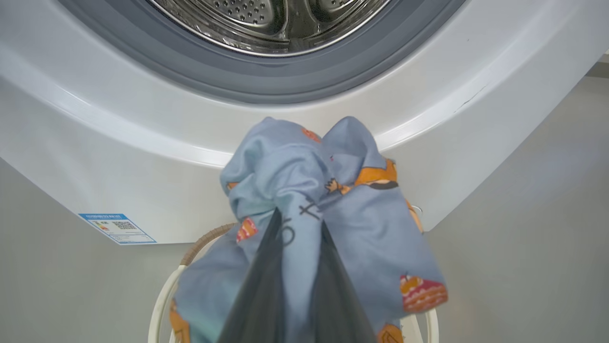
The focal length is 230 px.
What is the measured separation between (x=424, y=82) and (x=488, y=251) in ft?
1.35

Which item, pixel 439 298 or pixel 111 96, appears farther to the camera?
pixel 111 96

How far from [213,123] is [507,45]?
0.27 metres

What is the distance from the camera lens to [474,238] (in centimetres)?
46.1

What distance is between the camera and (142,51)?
17.9 cm

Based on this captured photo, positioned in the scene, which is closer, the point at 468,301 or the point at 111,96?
the point at 111,96

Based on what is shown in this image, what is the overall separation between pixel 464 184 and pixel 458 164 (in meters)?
0.06

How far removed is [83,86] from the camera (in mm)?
190

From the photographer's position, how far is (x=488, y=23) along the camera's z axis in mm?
179

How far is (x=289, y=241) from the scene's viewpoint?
2.89 inches

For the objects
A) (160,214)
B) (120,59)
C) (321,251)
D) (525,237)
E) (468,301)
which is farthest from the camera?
(525,237)

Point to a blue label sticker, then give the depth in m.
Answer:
(117,227), 0.345 m

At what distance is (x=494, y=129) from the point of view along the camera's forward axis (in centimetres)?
25.0

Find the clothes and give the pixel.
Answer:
(333,191)

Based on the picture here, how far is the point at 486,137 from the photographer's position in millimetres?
259

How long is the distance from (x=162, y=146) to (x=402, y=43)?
244 mm

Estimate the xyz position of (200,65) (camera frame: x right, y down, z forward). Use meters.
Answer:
(-0.091, -0.088, 0.201)

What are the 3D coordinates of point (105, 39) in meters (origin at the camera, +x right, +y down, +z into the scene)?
(-0.148, -0.095, 0.166)

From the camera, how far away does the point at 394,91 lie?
223 mm
